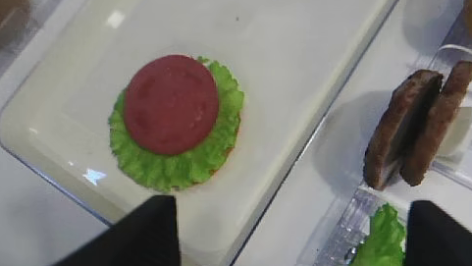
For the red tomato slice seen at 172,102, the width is 77 millimeters.
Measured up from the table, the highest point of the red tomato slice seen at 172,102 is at 34 millimeters.
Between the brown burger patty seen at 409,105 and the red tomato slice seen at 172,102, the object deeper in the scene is the red tomato slice.
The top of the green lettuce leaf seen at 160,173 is 25 millimeters above the table.
